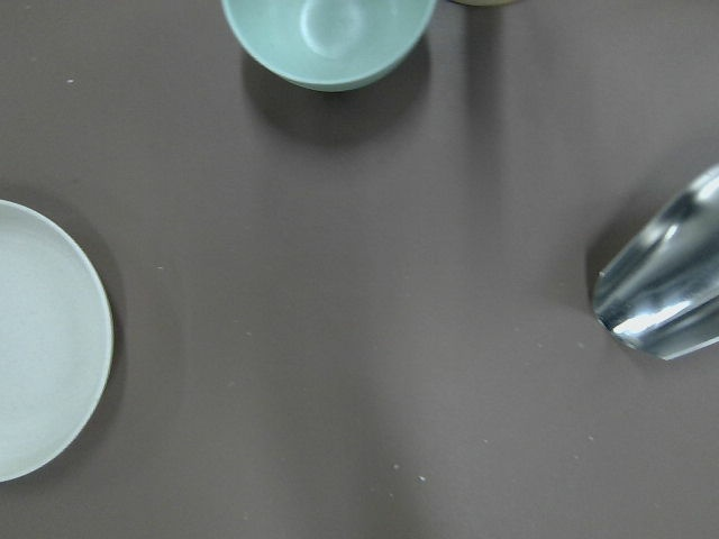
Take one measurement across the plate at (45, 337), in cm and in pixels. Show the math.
Real size ≈ 16.2 cm
Edges: (56, 225), (56, 456)
Size in pixels = 456 - 225 = 231 px
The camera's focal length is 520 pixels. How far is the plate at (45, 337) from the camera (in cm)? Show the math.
Distance from the camera = focal length * real size / size in pixels = 520 * 16.2 / 231 = 36.5 cm
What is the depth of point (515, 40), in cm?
36.3
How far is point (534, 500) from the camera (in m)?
0.355
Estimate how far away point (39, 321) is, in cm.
38.6
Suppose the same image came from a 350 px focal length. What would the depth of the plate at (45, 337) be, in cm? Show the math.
Distance from the camera = focal length * real size / size in pixels = 350 * 16.2 / 231 = 24.5 cm
